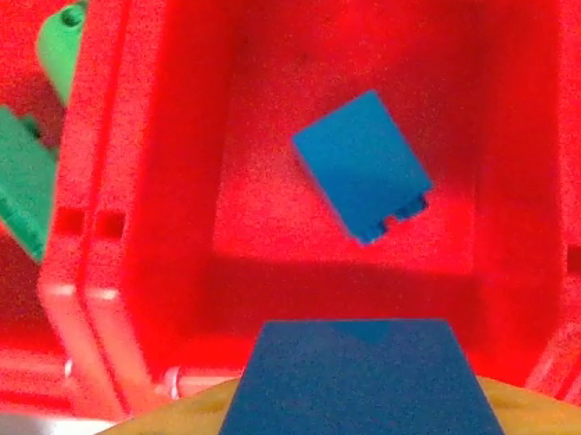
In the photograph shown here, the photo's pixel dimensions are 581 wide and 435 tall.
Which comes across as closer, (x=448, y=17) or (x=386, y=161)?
(x=386, y=161)

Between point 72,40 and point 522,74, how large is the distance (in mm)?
149

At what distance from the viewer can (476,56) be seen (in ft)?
0.681

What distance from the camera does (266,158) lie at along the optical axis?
20.8 cm

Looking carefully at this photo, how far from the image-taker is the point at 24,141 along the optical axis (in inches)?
7.38

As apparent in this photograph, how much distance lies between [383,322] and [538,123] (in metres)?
0.089

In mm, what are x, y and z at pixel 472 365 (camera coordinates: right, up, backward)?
(58, -48, -170)

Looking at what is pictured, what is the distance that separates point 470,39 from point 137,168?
0.145 metres

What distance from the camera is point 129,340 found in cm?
14.1

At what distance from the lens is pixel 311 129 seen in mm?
175

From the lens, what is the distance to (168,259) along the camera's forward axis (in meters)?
0.159

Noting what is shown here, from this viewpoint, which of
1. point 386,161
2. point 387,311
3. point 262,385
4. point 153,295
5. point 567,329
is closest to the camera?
point 262,385

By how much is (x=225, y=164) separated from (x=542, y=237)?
0.392 ft

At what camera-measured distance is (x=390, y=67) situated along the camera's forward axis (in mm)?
210

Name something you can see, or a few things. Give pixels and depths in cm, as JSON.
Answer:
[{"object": "blue lego", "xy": [362, 421], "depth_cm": 6.1}]

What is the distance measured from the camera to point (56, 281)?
5.17 inches

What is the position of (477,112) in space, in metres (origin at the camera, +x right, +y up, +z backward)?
(0.073, 0.041, -0.204)

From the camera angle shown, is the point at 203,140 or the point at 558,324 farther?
the point at 203,140
